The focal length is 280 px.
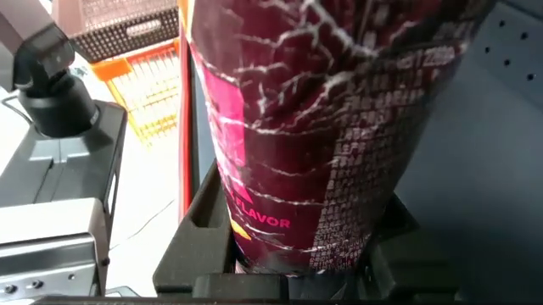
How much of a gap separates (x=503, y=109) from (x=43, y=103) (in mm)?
536

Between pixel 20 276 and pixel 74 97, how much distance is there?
0.784ft

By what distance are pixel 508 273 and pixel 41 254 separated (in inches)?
16.81

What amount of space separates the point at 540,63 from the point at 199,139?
29.4 centimetres

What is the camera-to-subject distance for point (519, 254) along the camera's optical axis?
0.163m

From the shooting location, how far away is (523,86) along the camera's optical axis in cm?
23.9

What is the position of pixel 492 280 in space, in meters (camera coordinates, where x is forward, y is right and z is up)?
(0.159, 0.128, -0.075)

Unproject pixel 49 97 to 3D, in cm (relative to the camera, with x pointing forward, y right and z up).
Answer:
(38.1, -30.6, 7.5)

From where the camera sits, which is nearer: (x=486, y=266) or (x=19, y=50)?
(x=486, y=266)

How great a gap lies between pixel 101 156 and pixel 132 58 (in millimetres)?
336

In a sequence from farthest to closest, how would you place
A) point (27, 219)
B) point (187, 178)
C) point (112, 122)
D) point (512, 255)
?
point (112, 122)
point (27, 219)
point (187, 178)
point (512, 255)

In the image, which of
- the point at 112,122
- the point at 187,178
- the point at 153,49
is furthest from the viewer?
the point at 153,49

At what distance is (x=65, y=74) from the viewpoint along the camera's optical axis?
1.296 ft

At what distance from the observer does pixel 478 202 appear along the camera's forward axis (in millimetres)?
186

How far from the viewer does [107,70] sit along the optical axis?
64.0 centimetres

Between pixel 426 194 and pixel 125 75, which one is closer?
pixel 426 194

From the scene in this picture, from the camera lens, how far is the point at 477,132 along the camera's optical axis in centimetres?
22.2

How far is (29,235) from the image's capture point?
12.32 inches

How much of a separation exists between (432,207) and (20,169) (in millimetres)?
503

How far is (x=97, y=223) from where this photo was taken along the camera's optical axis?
342 mm

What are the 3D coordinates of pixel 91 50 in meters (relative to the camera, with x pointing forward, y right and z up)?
(0.598, -0.390, 0.222)

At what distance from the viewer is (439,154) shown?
213 millimetres
